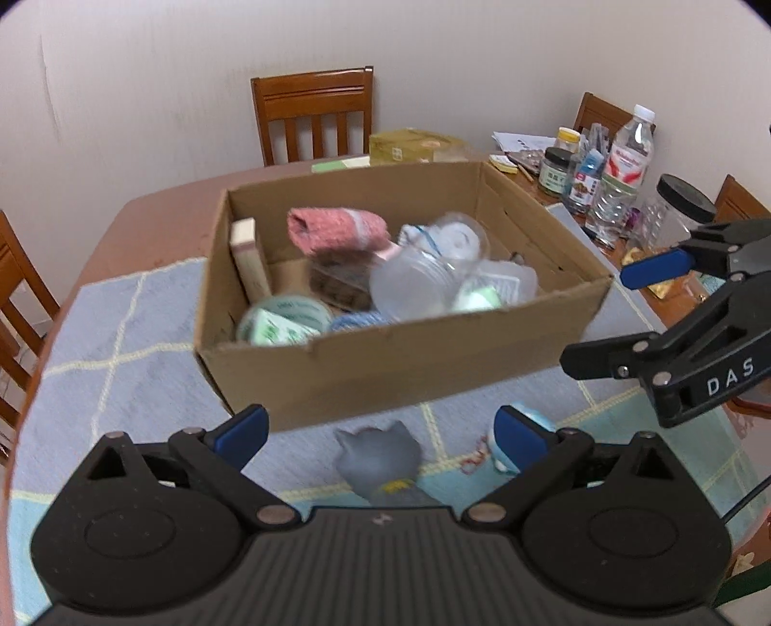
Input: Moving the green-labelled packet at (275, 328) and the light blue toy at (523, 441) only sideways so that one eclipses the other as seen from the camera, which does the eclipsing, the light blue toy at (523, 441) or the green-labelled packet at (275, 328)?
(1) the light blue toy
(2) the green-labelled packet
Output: 1
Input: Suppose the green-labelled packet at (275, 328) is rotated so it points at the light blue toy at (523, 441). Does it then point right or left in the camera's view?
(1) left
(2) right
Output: 2
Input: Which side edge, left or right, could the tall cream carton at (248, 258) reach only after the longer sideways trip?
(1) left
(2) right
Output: 2
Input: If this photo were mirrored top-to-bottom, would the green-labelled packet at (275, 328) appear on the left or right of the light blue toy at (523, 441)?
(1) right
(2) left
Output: 2
